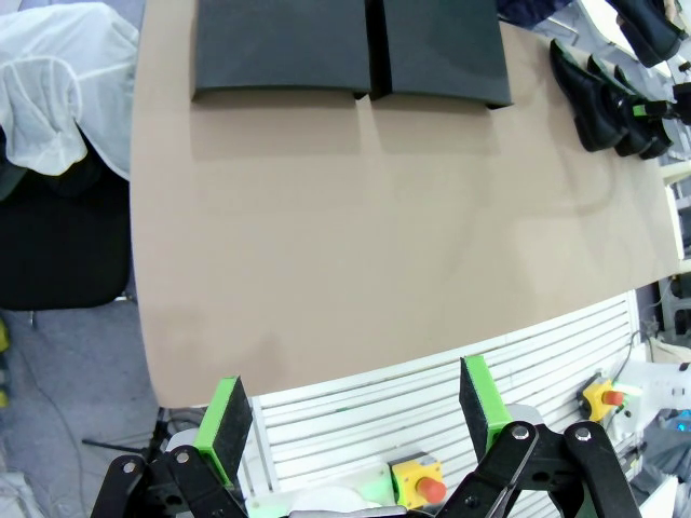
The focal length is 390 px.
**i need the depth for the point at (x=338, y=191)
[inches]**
roughly 19.3 inches

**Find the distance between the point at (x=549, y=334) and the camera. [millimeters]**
roughly 758 millimeters

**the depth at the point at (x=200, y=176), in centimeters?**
roughly 43.5 centimeters

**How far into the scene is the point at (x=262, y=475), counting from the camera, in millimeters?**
roughly 541 millimeters

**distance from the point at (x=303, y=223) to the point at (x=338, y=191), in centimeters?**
roughly 6.3 centimeters

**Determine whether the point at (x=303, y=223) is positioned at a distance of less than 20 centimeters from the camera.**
no

